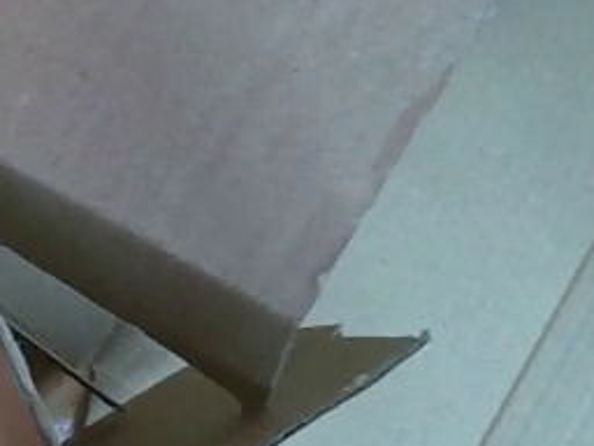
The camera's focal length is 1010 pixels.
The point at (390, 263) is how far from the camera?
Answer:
Looks like 10 inches.
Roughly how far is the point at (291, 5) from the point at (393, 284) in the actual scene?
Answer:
approx 5 inches
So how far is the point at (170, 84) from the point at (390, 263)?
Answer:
Best guess: 5 inches.
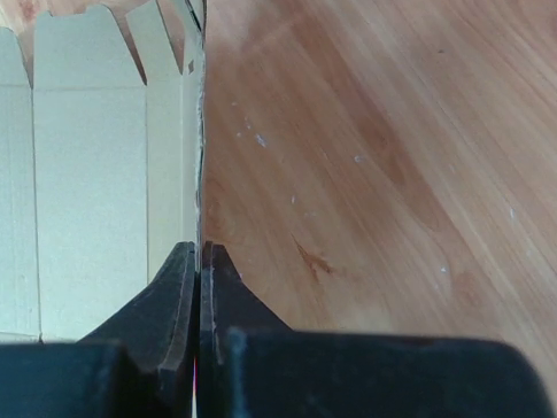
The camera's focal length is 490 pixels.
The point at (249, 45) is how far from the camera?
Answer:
Looks like 11 inches.
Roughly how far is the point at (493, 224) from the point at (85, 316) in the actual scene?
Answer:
approx 10 inches
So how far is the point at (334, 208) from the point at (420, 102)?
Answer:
Best guess: 3 inches.
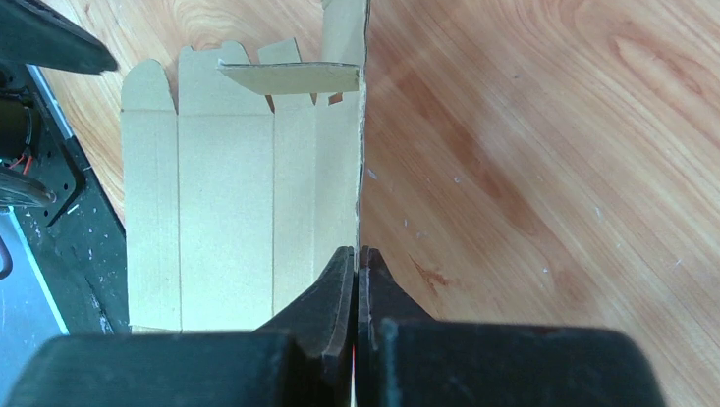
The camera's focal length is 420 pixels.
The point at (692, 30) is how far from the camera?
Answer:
Looks like 8 inches.
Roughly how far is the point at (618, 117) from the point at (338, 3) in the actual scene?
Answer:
approx 7 inches
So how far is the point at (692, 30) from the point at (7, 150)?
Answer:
Best guess: 20 inches.
